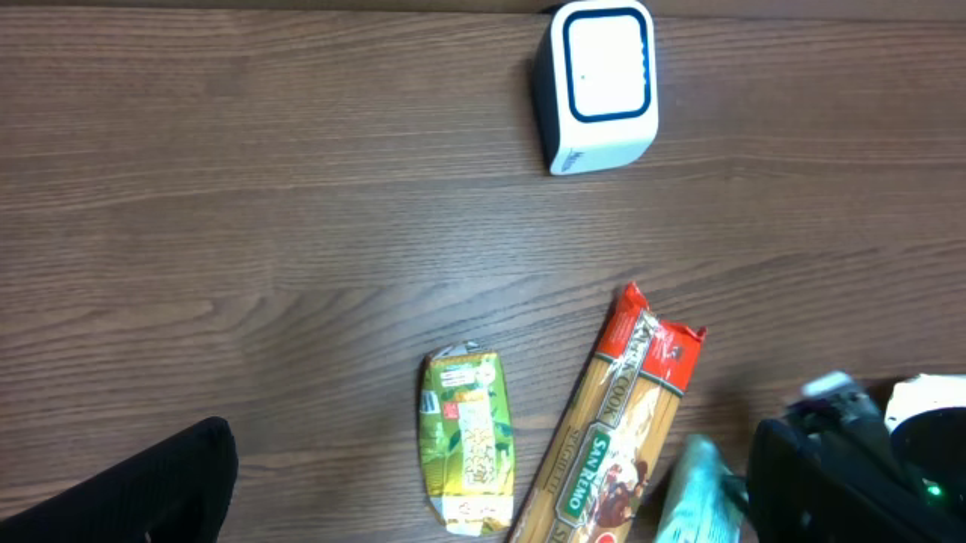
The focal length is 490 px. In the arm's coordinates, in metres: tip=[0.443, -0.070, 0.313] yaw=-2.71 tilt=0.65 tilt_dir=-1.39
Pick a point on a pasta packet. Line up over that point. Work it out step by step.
Pasta packet: pixel (468, 459)
Where the gripper would land: (411, 378)
Offset right in the image ≈ 0.043 m
Offset up in the image ≈ -0.058 m
Image right, in the arm's axes = (cos(yaw), sin(yaw)) = (cos(-2.71), sin(-2.71)) = (-0.908, -0.418)
Image up, in the arm's axes = (-sin(yaw), cos(yaw)) = (0.418, -0.908)
Move = offset right × image right + offset up × image up = 0.043 × (-0.908, -0.418) + (-0.058) × (0.418, -0.908) = (-0.063, 0.035) m
Target = tip + move = (0.443, -0.070) + (-0.063, 0.035) = (0.380, -0.035) m
Length of the move = √((-0.063)² + 0.035²) = 0.072 m
Already lined up (within 0.02 m)? 0.072 ≥ 0.02, so no
